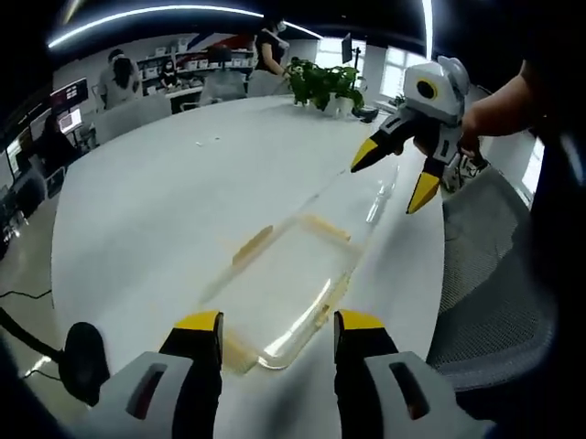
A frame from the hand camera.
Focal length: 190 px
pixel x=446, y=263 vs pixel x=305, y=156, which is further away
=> Looks like pixel x=305, y=156.
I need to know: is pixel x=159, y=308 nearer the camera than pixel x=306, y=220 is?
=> yep
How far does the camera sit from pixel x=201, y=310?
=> Roughly 16.2 cm from the viewpoint.
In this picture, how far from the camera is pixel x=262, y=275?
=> That's 19.9 cm.
